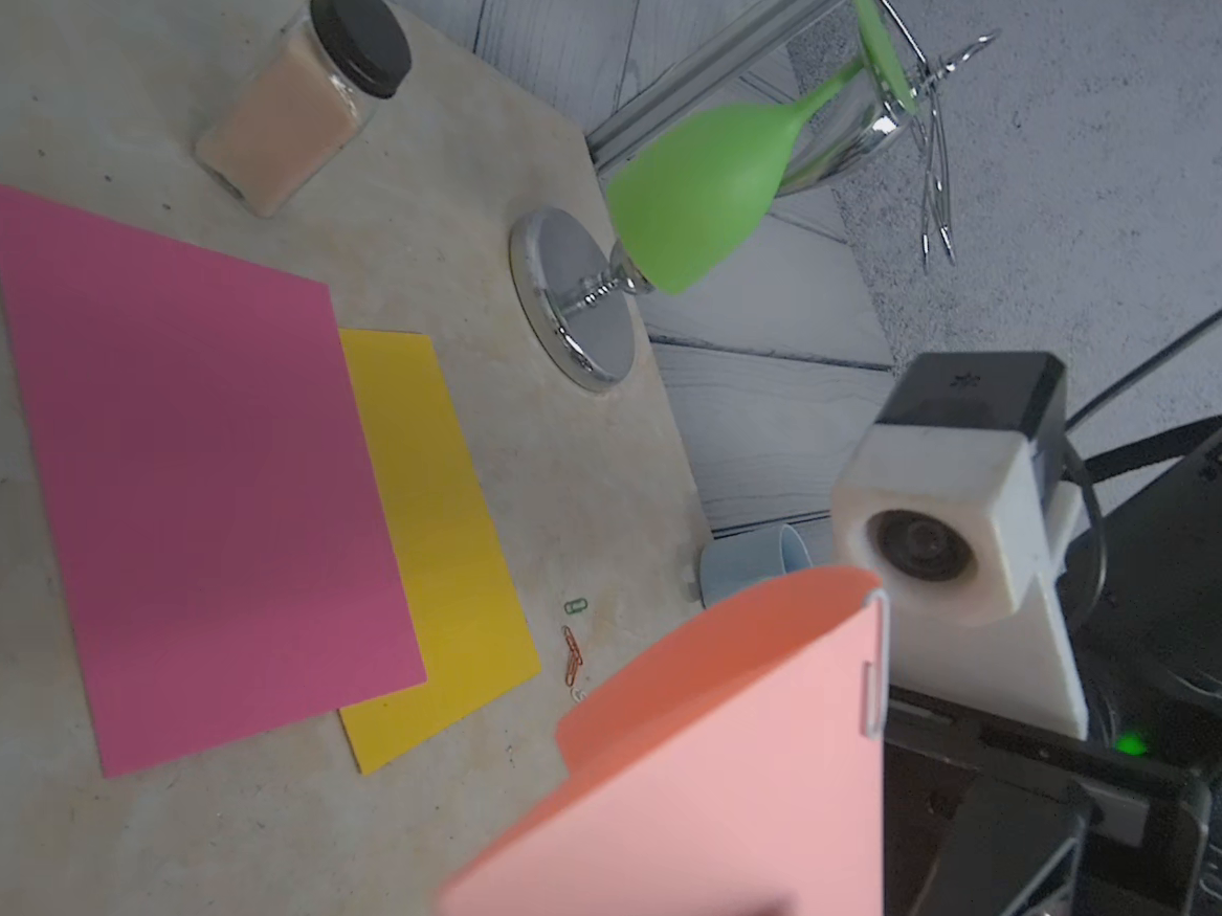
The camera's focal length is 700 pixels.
The camera sees the yellow document at (x=446, y=559) at a depth of 39.9 cm.
Measured along its longest side, the magenta document at (x=205, y=471) is about 20.4 cm.
From the image, the width of the magenta document at (x=205, y=471) is estimated at 14.4 cm.
The straight-line distance between the magenta document at (x=205, y=471) and the yellow document at (x=446, y=559) is 13.5 cm.
Of the magenta document at (x=205, y=471) and the silver paperclip, the one in front from the camera's view is the silver paperclip.
